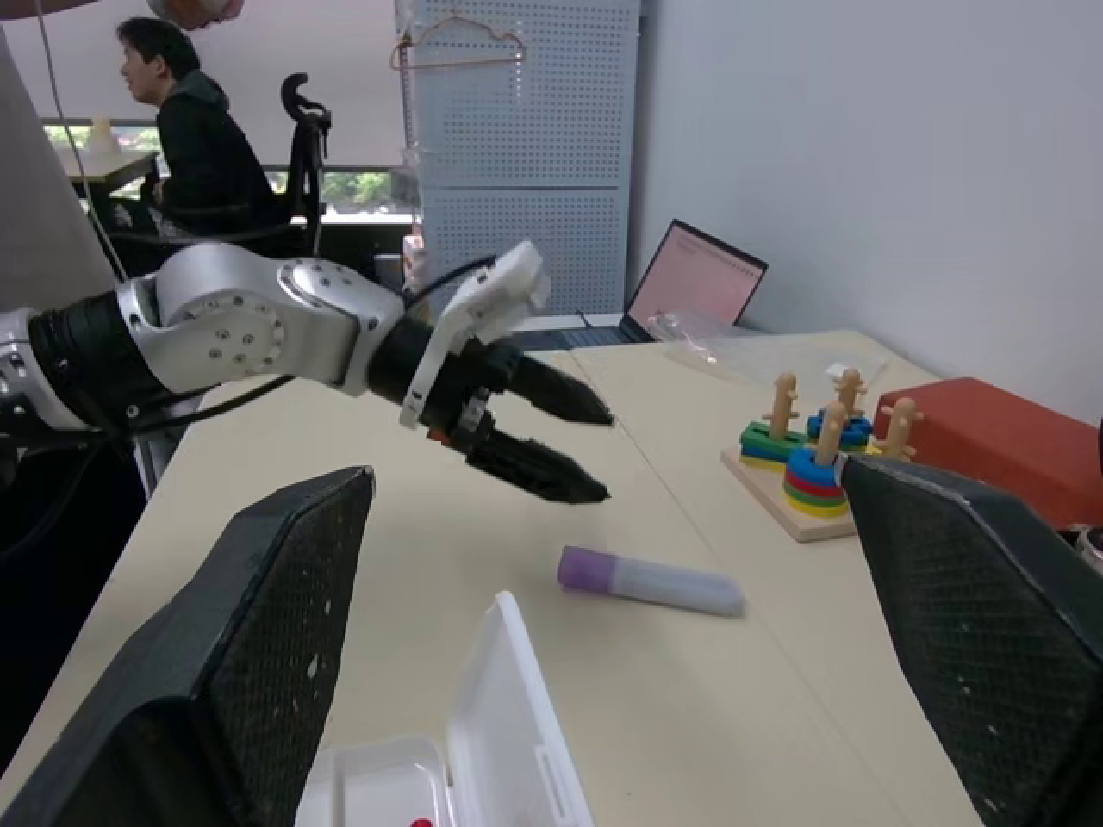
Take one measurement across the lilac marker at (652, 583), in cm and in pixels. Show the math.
Real size ≈ 11.3 cm
Opposite edges: (561, 565), (743, 601)
Size in the image = √((743 - 561)² + (601 - 565)²) = 186 px
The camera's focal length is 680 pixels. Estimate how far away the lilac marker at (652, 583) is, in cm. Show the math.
Depth = focal length · real size / size in the image = 680 · 11.3 / 186 = 41.3 cm
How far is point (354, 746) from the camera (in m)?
0.316
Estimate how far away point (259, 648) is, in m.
0.066
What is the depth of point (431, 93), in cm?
134.5
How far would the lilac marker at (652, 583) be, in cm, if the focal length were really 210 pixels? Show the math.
Depth = focal length · real size / size in the image = 210 · 11.3 / 186 = 12.8 cm
